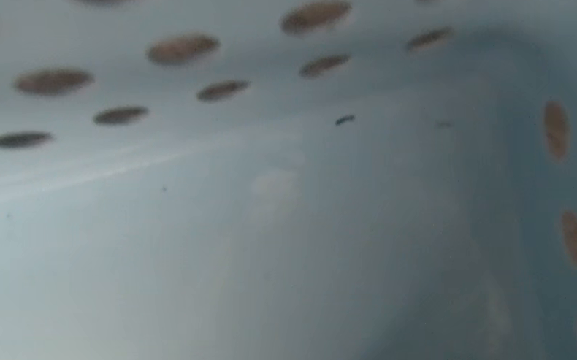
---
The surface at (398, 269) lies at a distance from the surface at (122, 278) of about five centimetres.
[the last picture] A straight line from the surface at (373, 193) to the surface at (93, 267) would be five centimetres long.
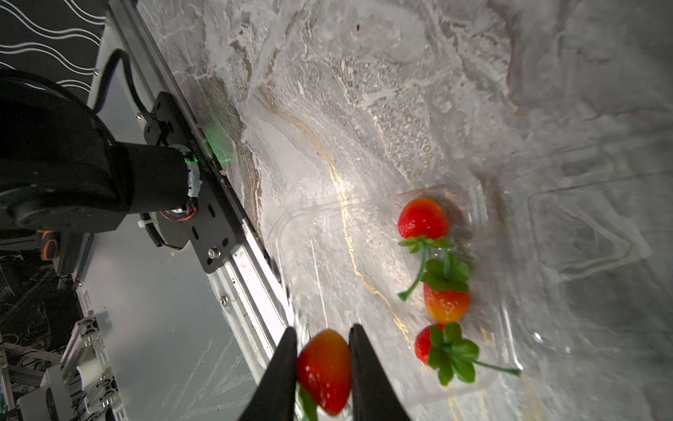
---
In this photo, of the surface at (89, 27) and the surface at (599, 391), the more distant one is the surface at (89, 27).
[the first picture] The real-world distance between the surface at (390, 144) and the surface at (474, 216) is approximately two centimetres.
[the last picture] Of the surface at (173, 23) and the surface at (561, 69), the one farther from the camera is the surface at (173, 23).
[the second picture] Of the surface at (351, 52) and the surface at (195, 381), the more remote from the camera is the surface at (195, 381).
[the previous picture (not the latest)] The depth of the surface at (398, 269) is nine centimetres.
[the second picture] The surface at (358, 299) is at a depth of eighteen centimetres.
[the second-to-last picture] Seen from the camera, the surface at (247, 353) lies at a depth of nine centimetres.
